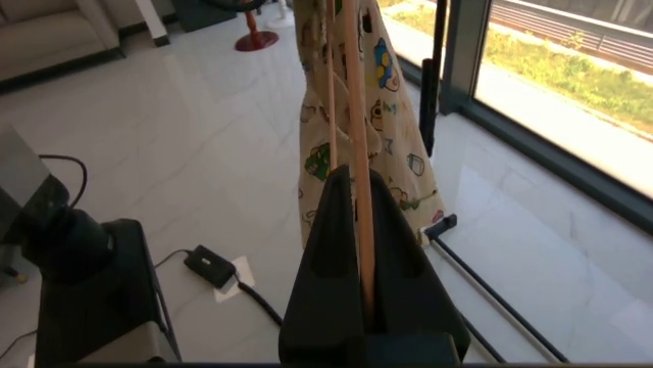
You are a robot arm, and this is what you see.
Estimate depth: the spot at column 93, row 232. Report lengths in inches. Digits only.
15.9
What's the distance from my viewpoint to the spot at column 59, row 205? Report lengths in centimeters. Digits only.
37.7
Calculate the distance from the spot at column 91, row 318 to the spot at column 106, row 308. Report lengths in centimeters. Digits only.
1.7
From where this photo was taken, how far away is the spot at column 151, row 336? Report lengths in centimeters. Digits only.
34.6
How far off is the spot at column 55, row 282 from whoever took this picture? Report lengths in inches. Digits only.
15.5
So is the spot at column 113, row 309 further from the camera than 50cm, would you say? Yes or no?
no
